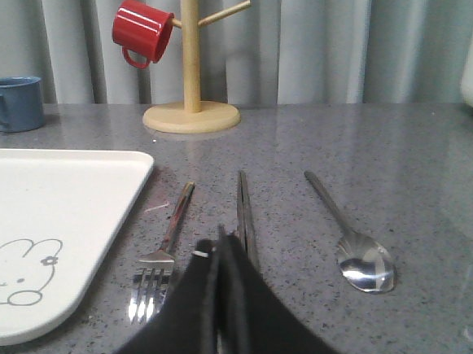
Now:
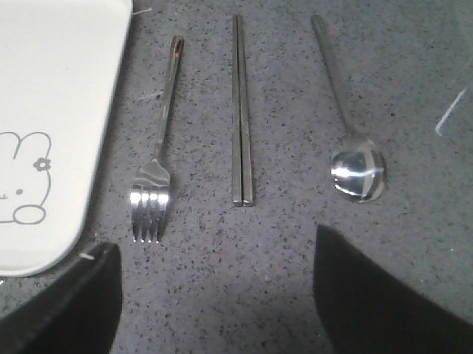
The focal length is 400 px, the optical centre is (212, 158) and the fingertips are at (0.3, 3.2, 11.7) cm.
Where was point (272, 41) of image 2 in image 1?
[272, 186]
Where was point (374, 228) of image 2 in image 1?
[394, 314]
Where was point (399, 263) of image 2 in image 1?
[430, 345]
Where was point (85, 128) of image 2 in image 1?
[97, 236]
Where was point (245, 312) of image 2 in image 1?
out of view
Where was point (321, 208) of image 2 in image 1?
[333, 298]
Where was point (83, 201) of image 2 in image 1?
[81, 286]
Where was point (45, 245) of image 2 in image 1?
[33, 321]
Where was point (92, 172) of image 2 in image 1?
[95, 265]
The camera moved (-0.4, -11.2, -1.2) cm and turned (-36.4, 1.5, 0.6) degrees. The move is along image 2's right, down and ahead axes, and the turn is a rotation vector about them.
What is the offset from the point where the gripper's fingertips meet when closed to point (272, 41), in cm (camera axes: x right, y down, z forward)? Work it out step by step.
In image 1: (272, 186)
Lens distortion: small
Corrected for the turn = (272, 186) rotated by (36.4, -1.5, -0.6) degrees = (270, -96)
Disparity in y = -96 - 41 = -137 px
Pixels from centre = -96 - 158 = -254 px
Depth = (focal length * move down - pixels from centre * move ahead) / disparity = (400 * (-11.2) - (-254) * (-1.2)) / (-137) = (-4480 - 304.8) / (-137) = -4784.8 / (-137) = 34.9 cm
Right of the camera = (x - centre x) * depth / focal length = (272 - 212) * 34.9 / 400 = 5.2 cm
Down from the camera = (y - centre y) * depth / focal length = (41 - 158) * 34.9 / 400 = -10.2 cm
From the fingertips = (right, down, depth) - fingertips = (5.2, -10.2, 34.9) - (0.3, 3.2, 11.7) = (4.9, -13.4, 23.2) cm
Would the fingertips close on that exact spot? no
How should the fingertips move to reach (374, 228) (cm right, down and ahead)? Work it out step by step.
In image 1: (394, 314)
Lens distortion: small
Corrected for the turn = (394, 314) rotated by (36.4, -1.5, -0.6) degrees = (376, 48)
Disparity in y = 48 - 228 = -180 px
Pixels from centre = 48 - 158 = -110 px
Depth = (focal length * move down - pixels from centre * move ahead) / disparity = (400 * (-11.2) - (-110) * (-1.2)) / (-180) = (-4480 - 132) / (-180) = -4612 / (-180) = 25.6 cm
Right of the camera = (x - centre x) * depth / focal length = (374 - 212) * 25.6 / 400 = 10.4 cm
Down from the camera = (y - centre y) * depth / focal length = (228 - 158) * 25.6 / 400 = 4.5 cm
From the fingertips = (right, down, depth) - fingertips = (10.4, 4.5, 25.6) - (0.3, 3.2, 11.7) = (10.1, 1.3, 13.9) cm
Would the fingertips close on that exact spot? no
